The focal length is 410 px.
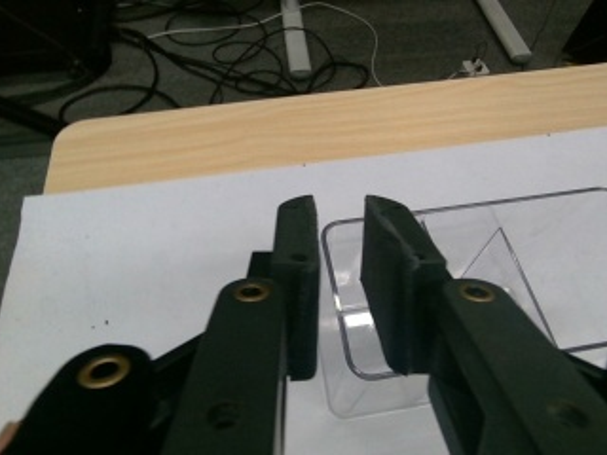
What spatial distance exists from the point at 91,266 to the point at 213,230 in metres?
0.079

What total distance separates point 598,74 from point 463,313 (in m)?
0.451

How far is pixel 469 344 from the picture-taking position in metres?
0.064

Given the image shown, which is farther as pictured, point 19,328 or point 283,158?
point 283,158

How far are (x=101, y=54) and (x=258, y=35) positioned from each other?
503 mm

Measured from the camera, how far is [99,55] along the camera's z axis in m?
1.246

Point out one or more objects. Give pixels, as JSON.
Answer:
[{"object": "organiser", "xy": [518, 266]}]

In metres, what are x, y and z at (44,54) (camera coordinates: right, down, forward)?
(-0.736, -0.494, 1.176)

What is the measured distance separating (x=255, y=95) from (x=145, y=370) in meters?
1.266

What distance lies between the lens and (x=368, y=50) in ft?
4.500

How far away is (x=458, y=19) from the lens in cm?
147.0

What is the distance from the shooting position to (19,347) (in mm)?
237

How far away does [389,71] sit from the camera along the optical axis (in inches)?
51.98

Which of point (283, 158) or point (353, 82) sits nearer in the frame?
point (283, 158)

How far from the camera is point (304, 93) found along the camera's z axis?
4.130 ft

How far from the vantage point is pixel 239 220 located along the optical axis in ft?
0.927

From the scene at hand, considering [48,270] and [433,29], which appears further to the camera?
[433,29]

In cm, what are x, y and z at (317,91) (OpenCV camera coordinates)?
(4.4, -41.6, 126.3)
